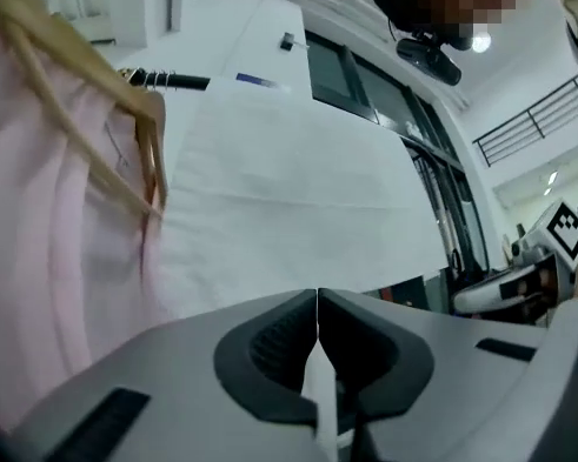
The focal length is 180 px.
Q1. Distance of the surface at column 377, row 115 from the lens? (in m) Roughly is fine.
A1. I'd say 1.51m.

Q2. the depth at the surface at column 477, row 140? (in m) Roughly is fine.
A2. The surface at column 477, row 140 sits about 2.65m away.

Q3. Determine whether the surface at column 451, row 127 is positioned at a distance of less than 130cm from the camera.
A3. No.

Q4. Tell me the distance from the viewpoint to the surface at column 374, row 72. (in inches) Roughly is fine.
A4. About 91in.

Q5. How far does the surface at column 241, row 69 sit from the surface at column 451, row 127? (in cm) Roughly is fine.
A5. Around 443cm.

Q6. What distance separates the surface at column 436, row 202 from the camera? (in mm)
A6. Depth: 1652mm.

